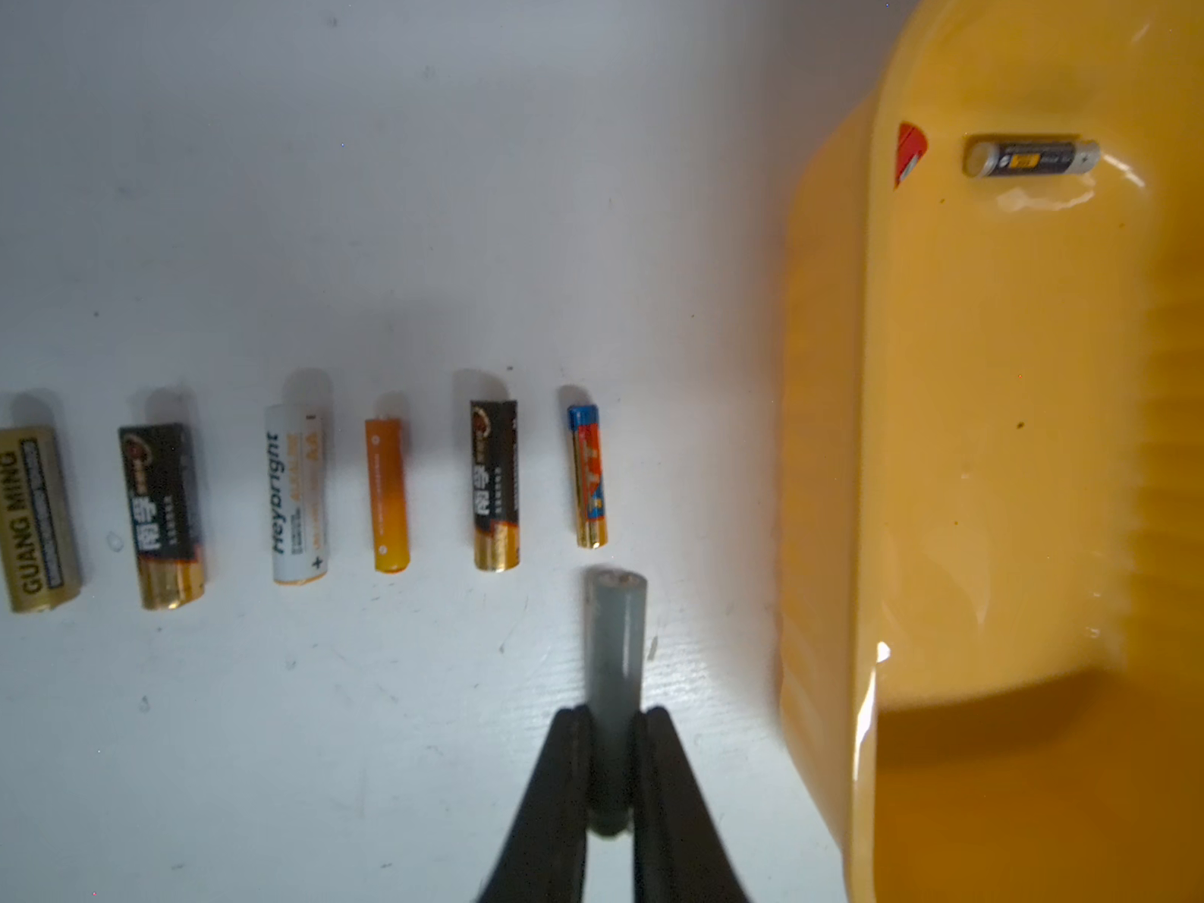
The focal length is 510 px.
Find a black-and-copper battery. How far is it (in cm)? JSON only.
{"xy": [153, 445], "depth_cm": 13.9}
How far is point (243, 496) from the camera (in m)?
0.15
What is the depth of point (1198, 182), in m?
0.17
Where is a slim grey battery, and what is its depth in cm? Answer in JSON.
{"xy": [614, 588], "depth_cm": 8.9}
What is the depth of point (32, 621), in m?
0.15
